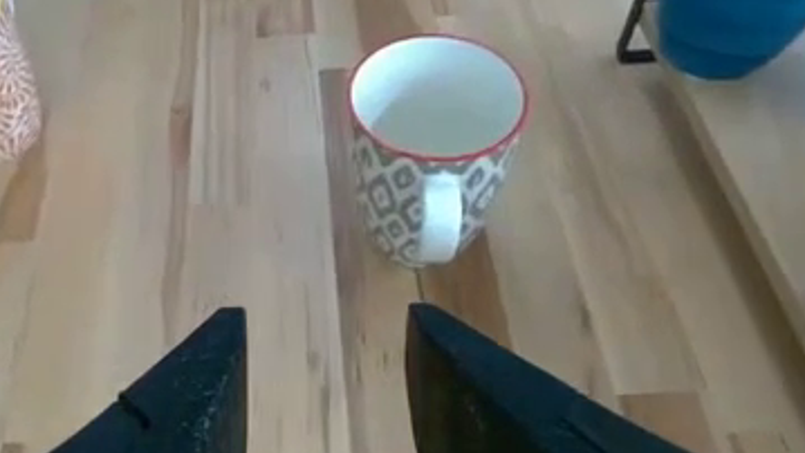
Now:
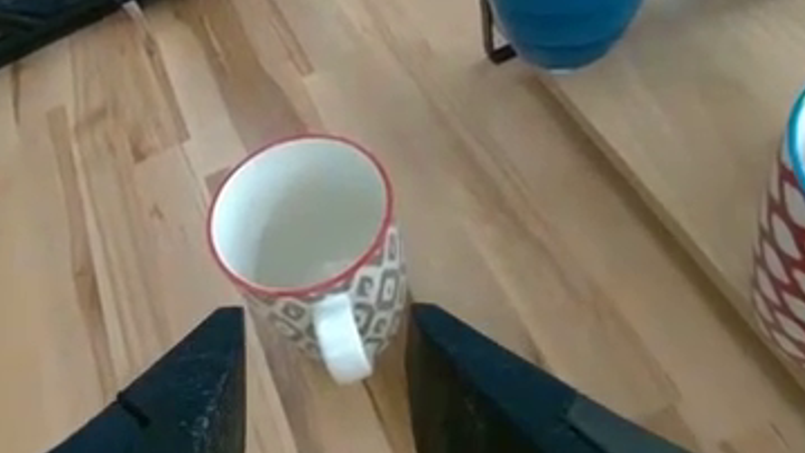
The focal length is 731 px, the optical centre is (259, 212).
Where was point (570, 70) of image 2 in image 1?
[702, 79]
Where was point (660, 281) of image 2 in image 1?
[716, 288]
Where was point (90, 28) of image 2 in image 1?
out of view
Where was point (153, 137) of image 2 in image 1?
[280, 21]
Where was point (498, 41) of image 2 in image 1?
[636, 42]
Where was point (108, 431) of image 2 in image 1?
on the gripper
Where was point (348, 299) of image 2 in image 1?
[458, 183]
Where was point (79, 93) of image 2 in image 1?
out of view
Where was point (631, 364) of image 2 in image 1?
[668, 345]
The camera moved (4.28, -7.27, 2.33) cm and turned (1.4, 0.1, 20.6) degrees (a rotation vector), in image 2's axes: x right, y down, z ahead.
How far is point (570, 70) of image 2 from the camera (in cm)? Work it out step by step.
Same point in image 1: (702, 79)
Lens distortion: small
Corrected for the turn = (702, 79) rotated by (-1.4, -0.1, -20.6) degrees = (626, -49)
Parallax in y = -49 − 70 = -119 px
Pixels from centre = -49 − 212 = -261 px
Depth = (focal length × move down − pixels from centre × move ahead) / parallax = (731 × (-7.27) − (-261) × 2.33) / (-119) = (-5314.37 − (-608.13)) / (-119) = -4706.24 / (-119) = 39.5 cm
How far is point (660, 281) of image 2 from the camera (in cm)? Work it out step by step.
Same point in image 1: (716, 288)
Lens distortion: small
Corrected for the turn = (716, 288) rotated by (-1.4, -0.1, -20.6) degrees = (715, 140)
Parallax in y = 140 − 281 = -141 px
Pixels from centre = 140 − 212 = -72 px
Depth = (focal length × move down − pixels from centre × move ahead) / parallax = (731 × (-7.27) − (-72) × 2.33) / (-141) = (-5314.37 − (-167.76)) / (-141) = -5146.61 / (-141) = 36.5 cm
